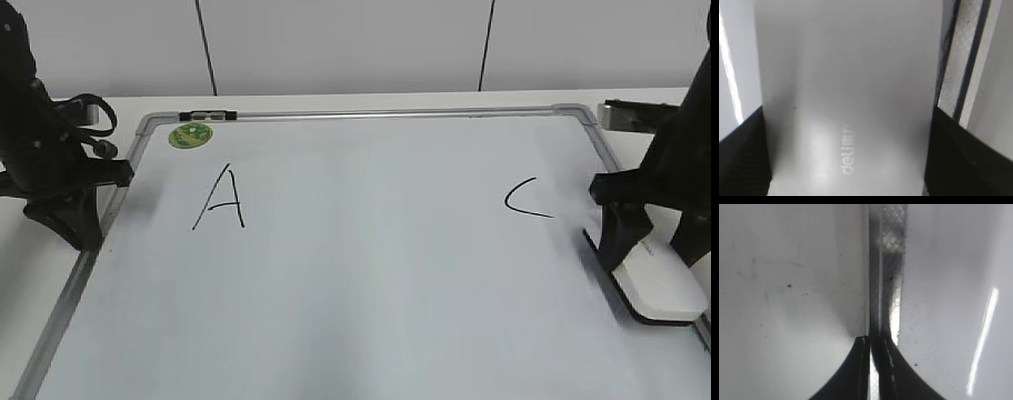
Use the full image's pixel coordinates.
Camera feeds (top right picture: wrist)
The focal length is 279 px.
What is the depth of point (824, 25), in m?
0.093
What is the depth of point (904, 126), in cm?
10.1
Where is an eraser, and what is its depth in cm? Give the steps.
Location: (849, 49)
Edges: (762, 83), (935, 83)
Size in pixels = 935 - 762 = 173 px
Real size ≈ 6.1 cm
Depth = focal length * real size / size in pixels = 279 * 6.1 / 173 = 9.8 cm
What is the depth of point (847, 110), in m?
0.100
